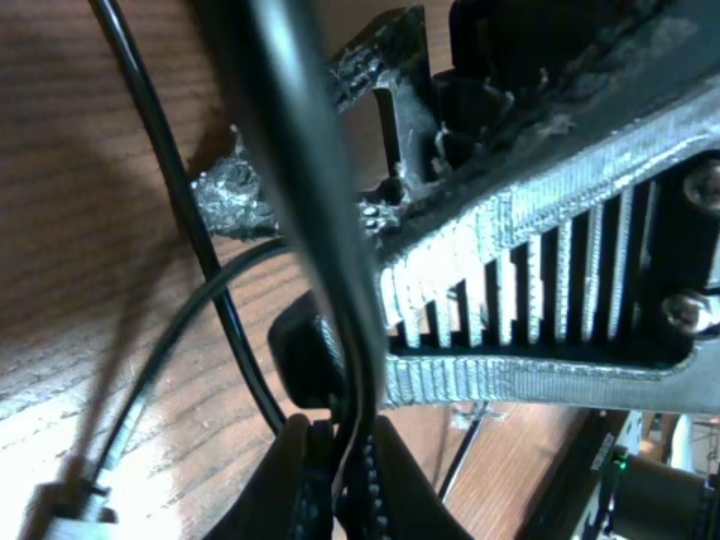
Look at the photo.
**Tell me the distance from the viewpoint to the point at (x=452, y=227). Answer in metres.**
The depth is 0.063 metres.

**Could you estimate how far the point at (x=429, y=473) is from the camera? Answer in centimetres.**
Approximately 23.3 centimetres.

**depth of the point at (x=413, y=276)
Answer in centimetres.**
6.5 centimetres.

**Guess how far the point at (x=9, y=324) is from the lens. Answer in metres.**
Estimated at 0.097 metres.

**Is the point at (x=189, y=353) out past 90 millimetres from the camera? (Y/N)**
Y

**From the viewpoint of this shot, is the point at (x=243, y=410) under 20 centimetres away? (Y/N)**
Y

